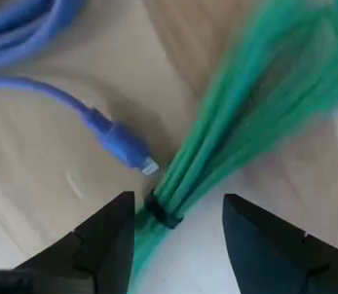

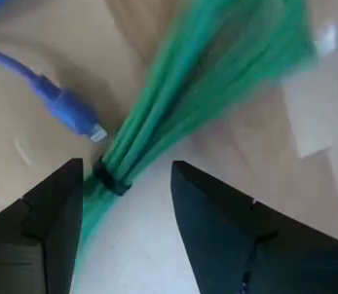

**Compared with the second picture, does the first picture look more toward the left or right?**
left

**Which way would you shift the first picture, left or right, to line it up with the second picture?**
left

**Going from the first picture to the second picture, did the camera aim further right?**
yes

